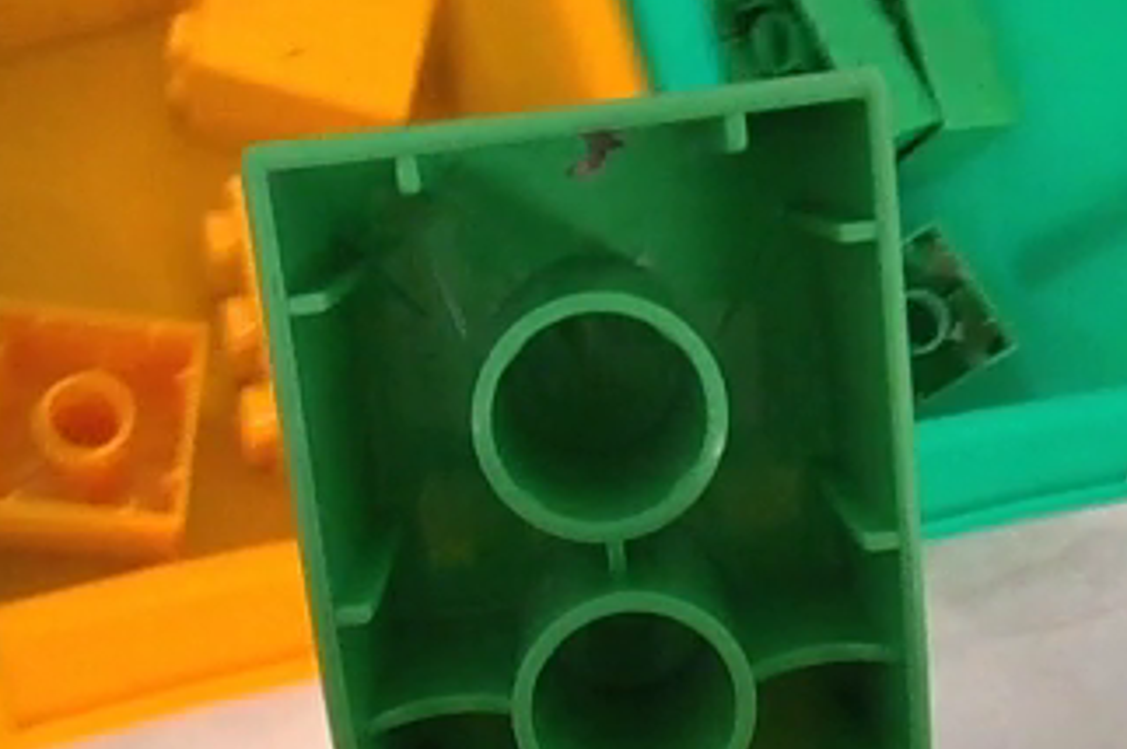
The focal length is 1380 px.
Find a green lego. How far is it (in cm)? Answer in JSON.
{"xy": [593, 355], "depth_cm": 8.0}
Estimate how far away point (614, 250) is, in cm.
7.9
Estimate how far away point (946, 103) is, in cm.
28.8
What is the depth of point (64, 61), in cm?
26.0
